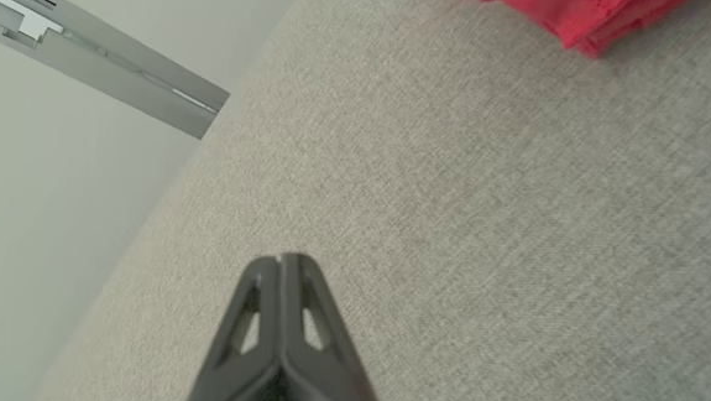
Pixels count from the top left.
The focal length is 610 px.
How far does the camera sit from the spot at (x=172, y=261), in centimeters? 35.6 centimeters.
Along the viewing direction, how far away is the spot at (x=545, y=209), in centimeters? It's about 18.4 centimeters away.
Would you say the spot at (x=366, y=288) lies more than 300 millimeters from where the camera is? no
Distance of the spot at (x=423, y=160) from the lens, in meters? Roughly 0.227 meters.
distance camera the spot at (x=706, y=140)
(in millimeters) Looks like 162 millimeters.
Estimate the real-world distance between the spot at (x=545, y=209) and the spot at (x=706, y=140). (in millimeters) Looks like 42 millimeters.
